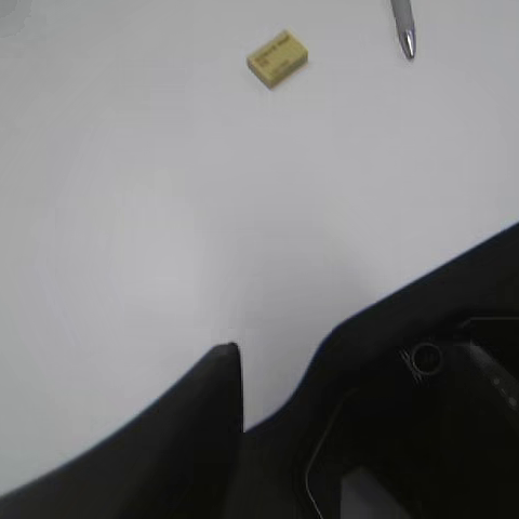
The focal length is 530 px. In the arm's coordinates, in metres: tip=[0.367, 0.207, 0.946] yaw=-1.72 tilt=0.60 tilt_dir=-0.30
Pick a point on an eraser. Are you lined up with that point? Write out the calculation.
Eraser: pixel (279, 56)
Where the gripper would land if lowered straight down: (303, 369)
Error right in the image ≈ -0.018 m
Error up in the image ≈ 0.185 m
Image right, in the arm's axes = (cos(yaw), sin(yaw)) = (cos(-1.72), sin(-1.72)) = (-0.149, -0.989)
Image up, in the arm's axes = (-sin(yaw), cos(yaw)) = (0.989, -0.149)
Move = error right * image right + error up * image up = -0.018 * (-0.149, -0.989) + 0.185 * (0.989, -0.149) = (0.186, -0.010) m
New position = tip + move = (0.367, 0.207) + (0.186, -0.010) = (0.553, 0.197) m
Length of the move = sqrt(0.186^2 + (-0.010)^2) = 0.186 m
Lined up (within 0.02 m)? 0.186 >= 0.02, so no
